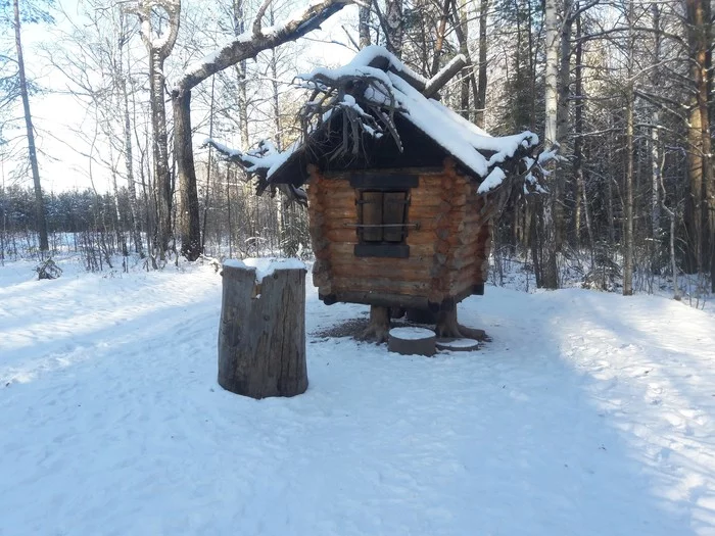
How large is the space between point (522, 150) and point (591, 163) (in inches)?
599

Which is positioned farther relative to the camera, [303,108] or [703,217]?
[703,217]

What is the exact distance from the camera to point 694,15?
36.1ft

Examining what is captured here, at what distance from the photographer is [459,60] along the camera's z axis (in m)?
7.25

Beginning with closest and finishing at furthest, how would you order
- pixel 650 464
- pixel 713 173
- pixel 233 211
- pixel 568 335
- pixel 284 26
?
pixel 650 464 → pixel 568 335 → pixel 713 173 → pixel 284 26 → pixel 233 211

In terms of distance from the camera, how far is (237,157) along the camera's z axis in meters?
7.57

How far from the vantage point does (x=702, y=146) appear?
35.6ft

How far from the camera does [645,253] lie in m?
12.6

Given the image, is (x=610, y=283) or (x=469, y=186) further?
(x=610, y=283)

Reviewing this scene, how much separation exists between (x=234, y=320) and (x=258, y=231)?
47.9 ft

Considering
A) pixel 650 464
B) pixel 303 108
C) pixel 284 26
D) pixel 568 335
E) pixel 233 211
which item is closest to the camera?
pixel 650 464

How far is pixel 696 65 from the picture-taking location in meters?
10.8

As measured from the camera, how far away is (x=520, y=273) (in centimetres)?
1539

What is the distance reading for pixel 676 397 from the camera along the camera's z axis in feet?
14.8

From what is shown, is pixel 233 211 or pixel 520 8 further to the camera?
pixel 233 211

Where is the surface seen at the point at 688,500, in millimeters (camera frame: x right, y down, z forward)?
(2050, 1440, 2934)

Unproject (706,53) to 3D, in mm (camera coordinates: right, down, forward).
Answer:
(7905, -4861, 10750)

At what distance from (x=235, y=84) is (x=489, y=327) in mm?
17349

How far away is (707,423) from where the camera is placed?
3.93m

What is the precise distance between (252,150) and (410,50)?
1156 cm

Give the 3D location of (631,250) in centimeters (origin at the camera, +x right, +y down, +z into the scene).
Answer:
(595, -38, 1030)

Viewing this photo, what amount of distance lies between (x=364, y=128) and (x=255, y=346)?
2788 mm

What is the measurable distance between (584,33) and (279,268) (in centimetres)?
1540
